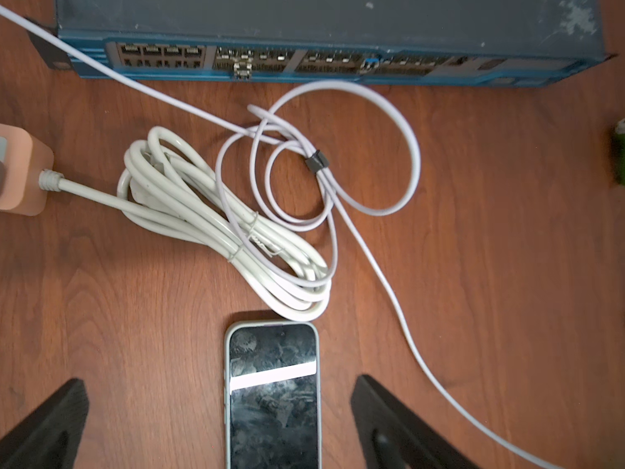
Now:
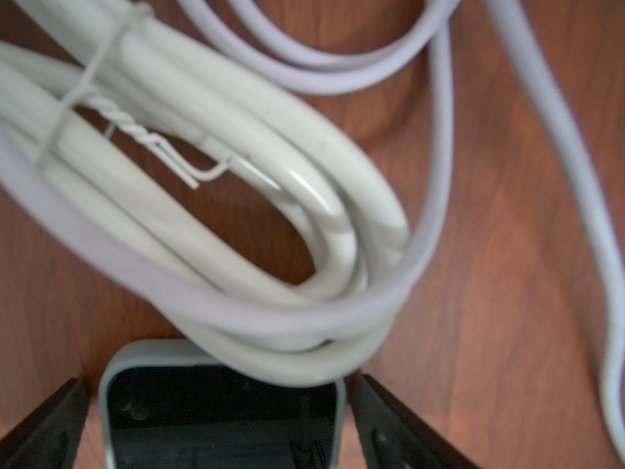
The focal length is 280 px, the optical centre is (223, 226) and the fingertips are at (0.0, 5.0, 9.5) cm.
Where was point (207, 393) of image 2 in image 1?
[268, 338]
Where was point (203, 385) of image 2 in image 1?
[267, 334]
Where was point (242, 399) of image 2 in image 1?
[281, 339]
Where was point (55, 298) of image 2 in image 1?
[204, 305]
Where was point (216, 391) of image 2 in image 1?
[272, 337]
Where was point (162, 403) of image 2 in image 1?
[251, 343]
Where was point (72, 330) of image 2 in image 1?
[209, 319]
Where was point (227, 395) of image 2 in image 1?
[275, 338]
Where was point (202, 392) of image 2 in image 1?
[266, 338]
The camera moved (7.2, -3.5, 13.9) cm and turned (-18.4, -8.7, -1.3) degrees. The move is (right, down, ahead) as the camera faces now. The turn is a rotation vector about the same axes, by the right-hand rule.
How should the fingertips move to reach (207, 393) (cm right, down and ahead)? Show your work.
Match in image 1: (268, 338)
Lens distortion: small
Corrected for the turn = (268, 338) rotated by (18.4, 8.7, 1.3) degrees = (307, 246)
Disparity in y = 246 - 393 = -147 px
Pixels from centre = 246 - 226 = 20 px
Depth = (focal length * move down - pixels from centre * move ahead) / disparity = (280 * (-3.5) - 20 * 13.9) / (-147) = (-980 - 278) / (-147) = -1258 / (-147) = 8.6 cm
Right of the camera ~ -0.5 cm
Down from the camera ~ 4.8 cm
From the fingertips = (right, down, depth) - fingertips = (-0.5, 4.8, 8.6) - (0.0, 5.0, 9.5) = (-0.5, -0.2, -0.9) cm
If I closed now, would that point be between the fingertips? yes
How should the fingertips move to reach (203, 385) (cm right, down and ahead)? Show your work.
Match in image 1: (267, 334)
Lens distortion: small
Corrected for the turn = (267, 334) rotated by (18.4, 8.7, 1.3) degrees = (306, 242)
Disparity in y = 242 - 385 = -143 px
Pixels from centre = 242 - 226 = 16 px
Depth = (focal length * move down - pixels from centre * move ahead) / disparity = (280 * (-3.5) - 16 * 13.9) / (-143) = (-980 - 222.4) / (-143) = -1202.4 / (-143) = 8.4 cm
Right of the camera ~ -0.6 cm
Down from the camera ~ 4.5 cm
From the fingertips = (right, down, depth) - fingertips = (-0.6, 4.5, 8.4) - (0.0, 5.0, 9.5) = (-0.6, -0.5, -1.1) cm
If I closed now, would that point be between the fingertips? maybe
